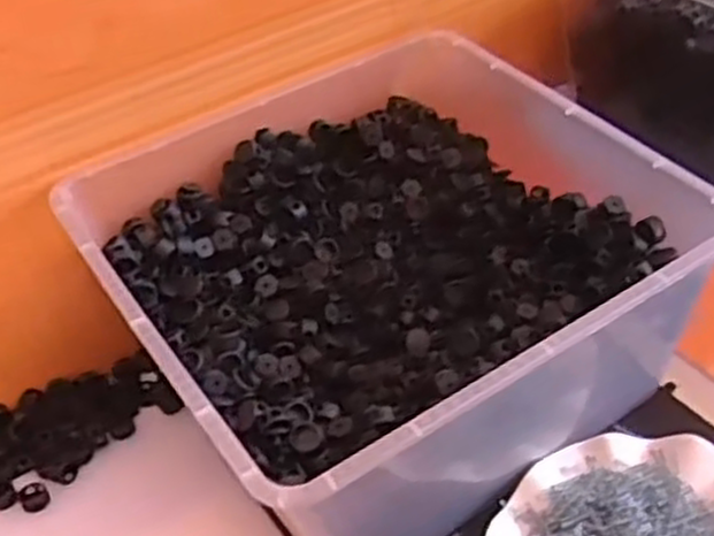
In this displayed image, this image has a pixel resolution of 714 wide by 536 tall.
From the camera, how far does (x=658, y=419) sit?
21.90 inches

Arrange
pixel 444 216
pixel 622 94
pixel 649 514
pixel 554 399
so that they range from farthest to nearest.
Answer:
pixel 622 94 > pixel 444 216 > pixel 554 399 > pixel 649 514

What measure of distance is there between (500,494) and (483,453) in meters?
0.025

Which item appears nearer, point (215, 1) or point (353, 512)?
point (353, 512)

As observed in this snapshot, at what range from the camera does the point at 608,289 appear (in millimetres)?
514

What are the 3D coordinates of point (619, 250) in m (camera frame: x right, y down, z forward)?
(0.155, -0.011, 0.527)

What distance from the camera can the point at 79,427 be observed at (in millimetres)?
623

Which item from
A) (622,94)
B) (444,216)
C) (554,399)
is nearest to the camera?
(554,399)

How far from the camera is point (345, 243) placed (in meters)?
0.610

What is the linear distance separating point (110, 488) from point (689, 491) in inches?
14.00

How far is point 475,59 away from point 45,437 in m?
0.387

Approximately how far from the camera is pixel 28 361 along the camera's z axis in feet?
2.118

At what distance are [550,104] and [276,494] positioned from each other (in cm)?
32.7

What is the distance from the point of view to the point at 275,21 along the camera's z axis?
0.613 metres

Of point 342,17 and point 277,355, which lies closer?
point 277,355

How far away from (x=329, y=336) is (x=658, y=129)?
408 mm

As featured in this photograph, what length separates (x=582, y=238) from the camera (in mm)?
554

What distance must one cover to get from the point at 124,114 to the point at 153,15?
68 mm

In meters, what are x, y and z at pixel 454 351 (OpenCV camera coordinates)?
(0.058, 0.049, 0.529)

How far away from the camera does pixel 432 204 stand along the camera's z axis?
63.0 cm

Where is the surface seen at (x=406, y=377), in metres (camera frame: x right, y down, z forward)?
(0.029, 0.064, 0.525)

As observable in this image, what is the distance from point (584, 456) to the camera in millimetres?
512

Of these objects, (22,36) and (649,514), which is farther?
(22,36)
